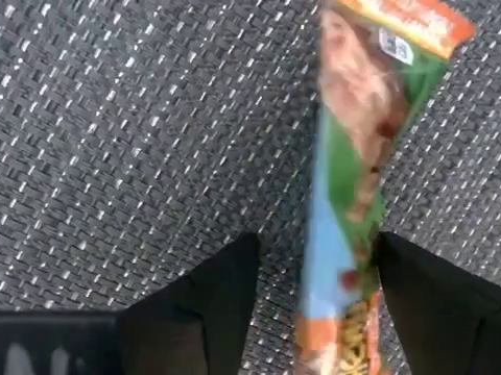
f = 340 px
Give the sideways, vertical and forward/back distances from the fingertips to the tan-green-orange granola bar @ <355, 198>. In meters, please. Answer: right by 0.008 m, up by 0.021 m and back by 0.009 m
